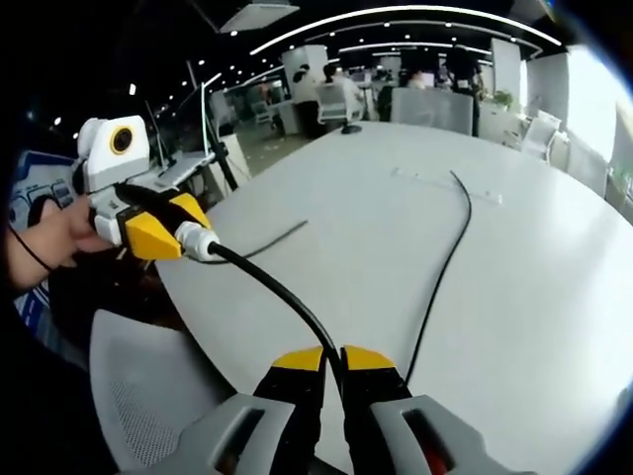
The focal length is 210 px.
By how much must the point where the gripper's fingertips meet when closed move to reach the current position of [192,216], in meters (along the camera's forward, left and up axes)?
(0.005, 0.102, 0.084)

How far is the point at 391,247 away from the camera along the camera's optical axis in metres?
0.349

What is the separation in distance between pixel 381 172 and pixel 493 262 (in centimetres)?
38.1

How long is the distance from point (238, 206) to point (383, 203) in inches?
15.54

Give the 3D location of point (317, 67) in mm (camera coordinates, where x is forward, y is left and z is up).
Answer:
(2748, 143, 3211)

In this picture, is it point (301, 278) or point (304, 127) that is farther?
point (304, 127)

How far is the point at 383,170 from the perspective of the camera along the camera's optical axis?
0.555 m

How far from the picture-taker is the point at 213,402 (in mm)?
202

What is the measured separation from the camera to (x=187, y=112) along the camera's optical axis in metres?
0.506

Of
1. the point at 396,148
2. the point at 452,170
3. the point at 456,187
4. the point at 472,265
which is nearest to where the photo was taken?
the point at 472,265

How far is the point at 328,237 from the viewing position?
39.5 centimetres

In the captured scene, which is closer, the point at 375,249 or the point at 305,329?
the point at 305,329

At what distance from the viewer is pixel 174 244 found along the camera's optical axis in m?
0.108

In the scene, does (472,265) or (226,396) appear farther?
(472,265)

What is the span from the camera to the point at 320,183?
1.821 ft

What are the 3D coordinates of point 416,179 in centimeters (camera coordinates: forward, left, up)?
(49.5, -23.9, 17.6)

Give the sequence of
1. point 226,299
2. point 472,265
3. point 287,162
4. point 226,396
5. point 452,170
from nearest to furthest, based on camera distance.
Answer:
1. point 226,396
2. point 472,265
3. point 226,299
4. point 452,170
5. point 287,162

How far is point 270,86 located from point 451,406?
5.619 meters

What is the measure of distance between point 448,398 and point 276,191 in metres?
0.600

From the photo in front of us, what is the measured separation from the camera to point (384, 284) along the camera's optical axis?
30.1 centimetres

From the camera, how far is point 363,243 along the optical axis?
0.367 meters

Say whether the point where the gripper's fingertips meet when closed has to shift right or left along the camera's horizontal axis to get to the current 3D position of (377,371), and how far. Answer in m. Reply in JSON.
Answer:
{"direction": "right", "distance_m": 0.018}

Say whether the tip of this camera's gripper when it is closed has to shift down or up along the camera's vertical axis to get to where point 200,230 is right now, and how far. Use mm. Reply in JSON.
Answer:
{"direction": "up", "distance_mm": 72}

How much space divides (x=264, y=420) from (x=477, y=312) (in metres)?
0.301

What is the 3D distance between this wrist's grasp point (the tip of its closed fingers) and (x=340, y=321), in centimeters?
15.4

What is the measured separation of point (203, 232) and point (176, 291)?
1.218ft

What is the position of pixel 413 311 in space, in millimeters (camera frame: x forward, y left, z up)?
(260, -120, -89)
